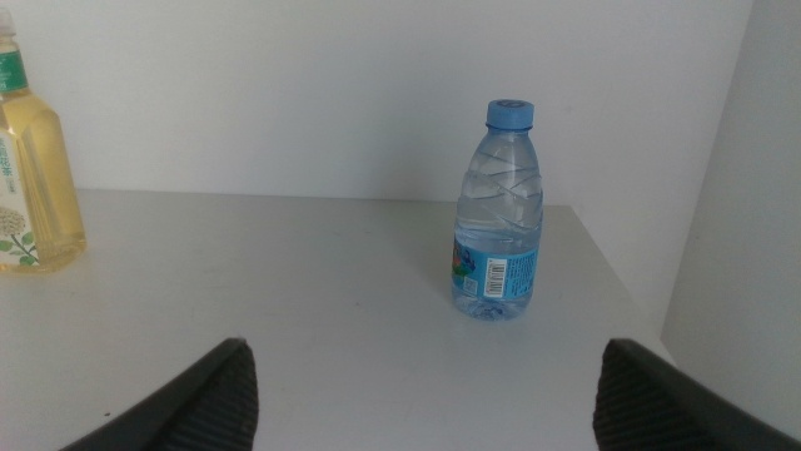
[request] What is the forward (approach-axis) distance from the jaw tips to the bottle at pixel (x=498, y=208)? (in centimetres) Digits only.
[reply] 28.6
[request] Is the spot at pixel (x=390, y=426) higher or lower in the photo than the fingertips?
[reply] lower
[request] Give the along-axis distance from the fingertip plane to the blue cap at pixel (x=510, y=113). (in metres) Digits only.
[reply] 0.287
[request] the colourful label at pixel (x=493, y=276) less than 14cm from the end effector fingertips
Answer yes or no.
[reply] no
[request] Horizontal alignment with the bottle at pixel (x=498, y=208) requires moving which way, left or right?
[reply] right
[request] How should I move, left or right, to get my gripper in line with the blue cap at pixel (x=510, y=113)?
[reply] right
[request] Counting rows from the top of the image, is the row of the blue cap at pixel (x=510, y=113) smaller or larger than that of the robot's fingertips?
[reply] smaller
